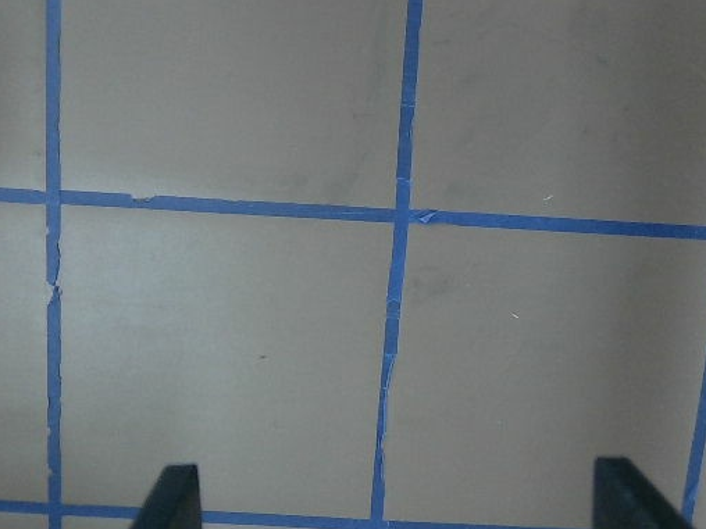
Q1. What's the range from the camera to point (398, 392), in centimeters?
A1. About 47.8 centimetres

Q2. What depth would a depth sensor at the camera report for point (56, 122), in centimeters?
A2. About 43.6 centimetres

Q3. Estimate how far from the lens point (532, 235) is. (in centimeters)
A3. About 45.9 centimetres

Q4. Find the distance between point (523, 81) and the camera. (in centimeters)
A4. About 43.8 centimetres

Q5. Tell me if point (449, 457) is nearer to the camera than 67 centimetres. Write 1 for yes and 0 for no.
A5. 1

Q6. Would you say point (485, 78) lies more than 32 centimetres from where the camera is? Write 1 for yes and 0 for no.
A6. 1

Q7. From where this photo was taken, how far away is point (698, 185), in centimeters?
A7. About 45.5 centimetres

